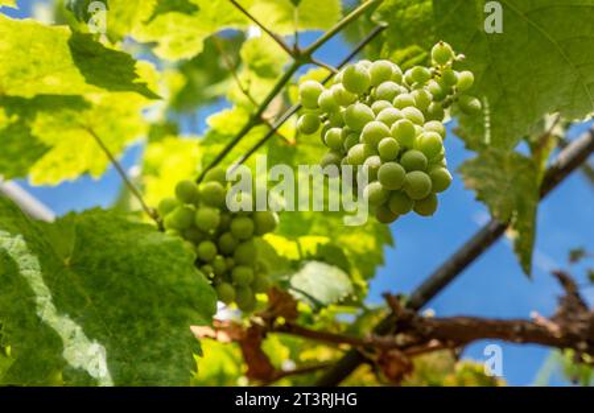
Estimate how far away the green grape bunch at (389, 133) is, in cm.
75.8
